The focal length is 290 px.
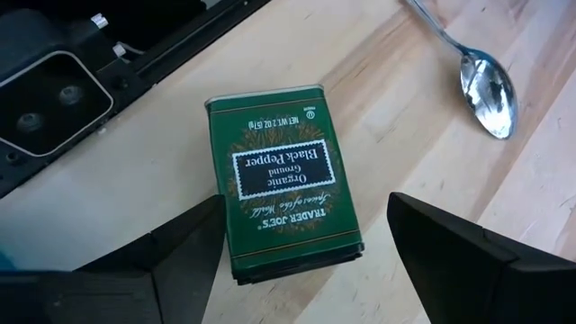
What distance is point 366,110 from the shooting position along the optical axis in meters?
0.181

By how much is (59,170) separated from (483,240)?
180mm

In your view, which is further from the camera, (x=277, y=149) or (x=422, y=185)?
(x=422, y=185)

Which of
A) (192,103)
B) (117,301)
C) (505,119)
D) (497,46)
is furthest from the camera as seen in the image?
(497,46)

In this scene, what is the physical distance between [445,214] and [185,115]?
0.137 meters

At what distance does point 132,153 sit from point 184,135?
2.8 centimetres

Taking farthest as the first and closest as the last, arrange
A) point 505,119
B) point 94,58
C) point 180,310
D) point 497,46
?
point 497,46
point 505,119
point 94,58
point 180,310

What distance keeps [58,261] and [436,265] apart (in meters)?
0.159

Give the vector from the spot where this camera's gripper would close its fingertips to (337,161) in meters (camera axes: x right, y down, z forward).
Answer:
(0.013, -0.018, 0.026)

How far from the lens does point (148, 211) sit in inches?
5.81

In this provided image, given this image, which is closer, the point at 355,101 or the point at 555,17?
the point at 355,101

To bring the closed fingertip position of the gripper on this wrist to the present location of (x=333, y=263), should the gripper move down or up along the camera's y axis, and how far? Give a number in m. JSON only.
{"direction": "down", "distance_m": 0.025}

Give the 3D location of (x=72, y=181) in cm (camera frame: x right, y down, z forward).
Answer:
(-10.8, 1.0, 14.7)

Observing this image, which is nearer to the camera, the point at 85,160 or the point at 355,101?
the point at 85,160

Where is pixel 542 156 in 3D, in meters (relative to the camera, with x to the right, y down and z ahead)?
(0.166, -0.003, 0.188)

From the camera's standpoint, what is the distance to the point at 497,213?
17.2cm

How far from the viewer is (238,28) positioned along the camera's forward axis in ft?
0.610

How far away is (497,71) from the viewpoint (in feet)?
0.622

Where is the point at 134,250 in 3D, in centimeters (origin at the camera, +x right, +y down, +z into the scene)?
(-3.4, 2.0, 6.5)

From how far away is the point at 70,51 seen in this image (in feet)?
0.372

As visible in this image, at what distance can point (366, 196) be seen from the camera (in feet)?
0.541

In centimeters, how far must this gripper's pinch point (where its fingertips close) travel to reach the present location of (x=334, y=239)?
2.3

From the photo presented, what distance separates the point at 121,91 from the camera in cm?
15.6

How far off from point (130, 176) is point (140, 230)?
2.9 centimetres

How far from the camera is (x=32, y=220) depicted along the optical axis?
139 millimetres

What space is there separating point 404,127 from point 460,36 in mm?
90

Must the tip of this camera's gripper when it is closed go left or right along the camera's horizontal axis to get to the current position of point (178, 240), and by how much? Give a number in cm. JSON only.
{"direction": "left", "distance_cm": 3.6}
